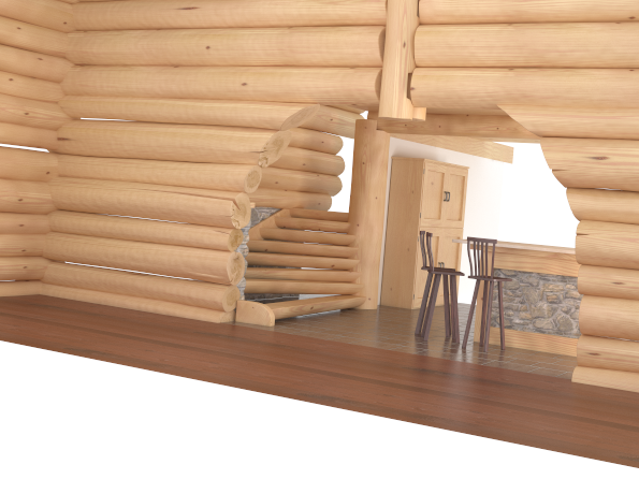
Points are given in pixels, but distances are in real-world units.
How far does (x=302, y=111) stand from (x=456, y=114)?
11.2 feet

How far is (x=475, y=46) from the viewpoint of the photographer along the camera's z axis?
33.3 feet

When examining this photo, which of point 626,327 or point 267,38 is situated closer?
point 626,327

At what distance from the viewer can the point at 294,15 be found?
11.4 meters

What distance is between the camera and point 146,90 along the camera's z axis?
12.6 m

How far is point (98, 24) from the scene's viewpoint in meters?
13.1

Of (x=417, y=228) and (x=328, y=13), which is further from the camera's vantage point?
(x=417, y=228)

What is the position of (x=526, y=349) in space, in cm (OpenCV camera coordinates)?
(252, 134, 1151)

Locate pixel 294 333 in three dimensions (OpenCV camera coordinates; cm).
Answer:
(-29, 112, 1143)

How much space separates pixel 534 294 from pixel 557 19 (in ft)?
11.3

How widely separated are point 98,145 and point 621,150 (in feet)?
23.3

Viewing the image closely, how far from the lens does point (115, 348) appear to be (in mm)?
9487

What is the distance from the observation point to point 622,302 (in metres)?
9.33

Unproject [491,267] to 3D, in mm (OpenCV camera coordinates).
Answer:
(2010, 334, 11056)

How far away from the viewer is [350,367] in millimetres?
9342

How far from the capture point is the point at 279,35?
37.6 feet

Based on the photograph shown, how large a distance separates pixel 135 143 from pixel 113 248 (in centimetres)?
142

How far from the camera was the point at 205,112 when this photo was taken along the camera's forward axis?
12060 mm

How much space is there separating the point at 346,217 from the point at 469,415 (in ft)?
24.8

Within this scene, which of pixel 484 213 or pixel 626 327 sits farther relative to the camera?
pixel 484 213

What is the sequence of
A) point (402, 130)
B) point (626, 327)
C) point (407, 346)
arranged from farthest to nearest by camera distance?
point (402, 130) > point (407, 346) > point (626, 327)

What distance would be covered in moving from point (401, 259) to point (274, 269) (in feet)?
7.85

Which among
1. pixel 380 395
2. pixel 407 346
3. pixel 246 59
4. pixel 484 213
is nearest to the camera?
pixel 380 395
